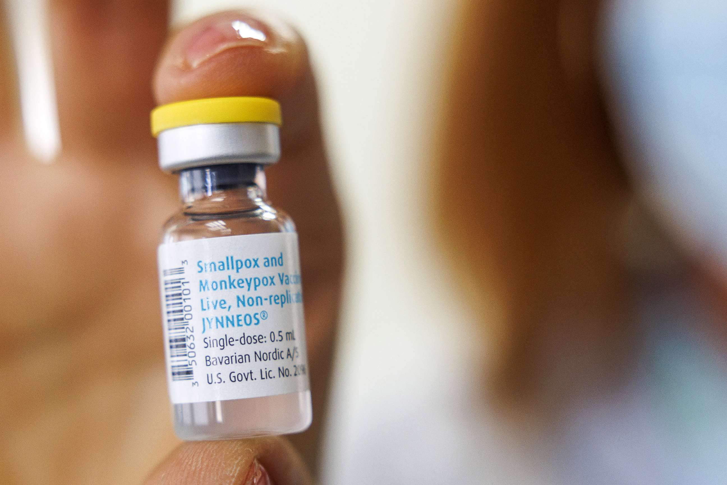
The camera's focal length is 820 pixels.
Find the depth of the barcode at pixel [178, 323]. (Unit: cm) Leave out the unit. 8.8
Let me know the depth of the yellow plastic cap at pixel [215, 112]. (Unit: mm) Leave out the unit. 87
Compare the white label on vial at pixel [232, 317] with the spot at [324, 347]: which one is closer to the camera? white label on vial at pixel [232, 317]
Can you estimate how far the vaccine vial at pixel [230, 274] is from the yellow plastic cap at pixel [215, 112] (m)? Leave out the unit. 0.017
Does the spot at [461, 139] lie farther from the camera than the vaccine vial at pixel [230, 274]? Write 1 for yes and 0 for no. 1
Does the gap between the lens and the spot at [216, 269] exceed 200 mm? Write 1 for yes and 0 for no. 0
